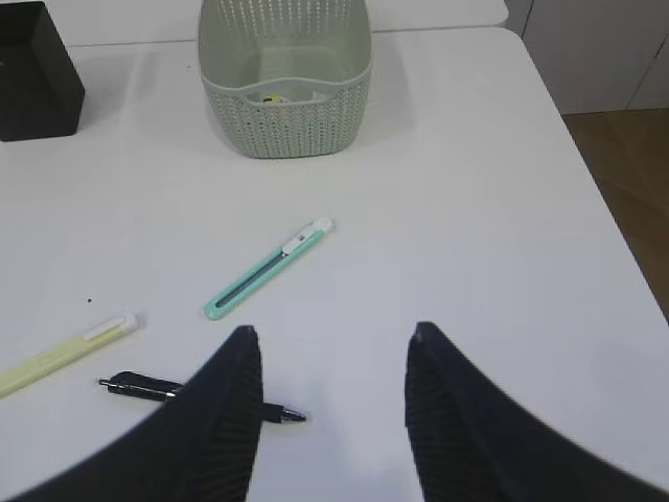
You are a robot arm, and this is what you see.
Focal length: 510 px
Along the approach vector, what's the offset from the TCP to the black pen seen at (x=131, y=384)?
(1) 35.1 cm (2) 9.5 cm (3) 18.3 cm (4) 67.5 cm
(3)

